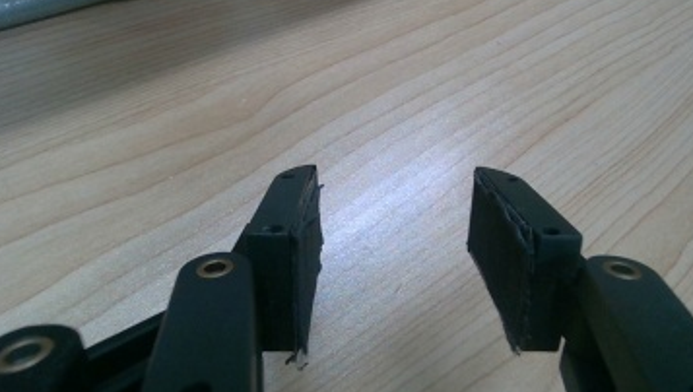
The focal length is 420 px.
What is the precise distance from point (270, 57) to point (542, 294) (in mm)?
137

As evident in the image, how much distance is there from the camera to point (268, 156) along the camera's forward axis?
0.148 meters

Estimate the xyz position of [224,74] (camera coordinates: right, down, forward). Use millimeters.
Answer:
(-46, -46, 163)

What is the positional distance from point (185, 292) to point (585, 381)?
0.223 feet

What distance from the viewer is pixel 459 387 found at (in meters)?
0.118

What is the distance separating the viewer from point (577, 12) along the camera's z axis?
217 millimetres

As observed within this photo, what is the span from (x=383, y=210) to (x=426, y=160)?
2.8 cm

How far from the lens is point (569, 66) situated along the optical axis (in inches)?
7.67

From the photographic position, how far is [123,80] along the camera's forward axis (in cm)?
15.5

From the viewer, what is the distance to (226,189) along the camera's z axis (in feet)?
0.457

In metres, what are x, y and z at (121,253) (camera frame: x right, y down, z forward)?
(-0.065, 0.017, 0.125)

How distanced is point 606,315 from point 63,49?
18.5cm

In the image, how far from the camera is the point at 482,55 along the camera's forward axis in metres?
0.189

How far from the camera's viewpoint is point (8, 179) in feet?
0.430

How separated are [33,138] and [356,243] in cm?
10.8

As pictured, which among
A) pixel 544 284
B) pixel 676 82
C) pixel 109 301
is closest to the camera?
pixel 544 284

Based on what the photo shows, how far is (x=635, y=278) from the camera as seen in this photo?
6.7cm

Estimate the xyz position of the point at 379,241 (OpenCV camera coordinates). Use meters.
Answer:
(0.011, 0.015, 0.138)

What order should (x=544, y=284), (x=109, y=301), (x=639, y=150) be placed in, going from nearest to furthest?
1. (x=544, y=284)
2. (x=109, y=301)
3. (x=639, y=150)

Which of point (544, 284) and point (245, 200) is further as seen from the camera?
point (245, 200)

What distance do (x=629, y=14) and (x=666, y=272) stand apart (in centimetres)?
15.4

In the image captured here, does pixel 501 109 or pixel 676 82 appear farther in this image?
pixel 676 82

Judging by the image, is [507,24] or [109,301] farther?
[507,24]
